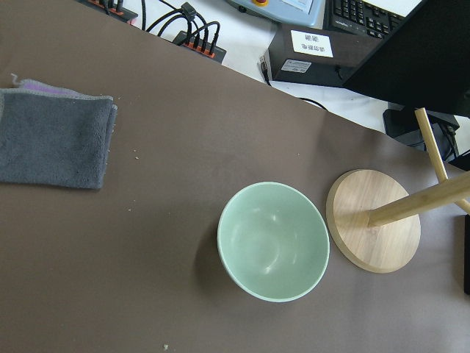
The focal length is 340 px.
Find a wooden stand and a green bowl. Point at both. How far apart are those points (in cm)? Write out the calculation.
Wooden stand: at (372, 218), depth ≈ 47.2 cm
Green bowl: at (273, 242), depth ≈ 42.4 cm
Offset in the image plane ≈ 14.5 cm
Depth offset = 47.2 - 42.4 = 4.8 cm
Distance = √(offset in the image plane² + depth offset²) = √(14.5² + 4.8²) = 15.3 cm
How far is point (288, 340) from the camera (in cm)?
40.1
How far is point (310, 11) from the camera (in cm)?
71.1
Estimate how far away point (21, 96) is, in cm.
40.2
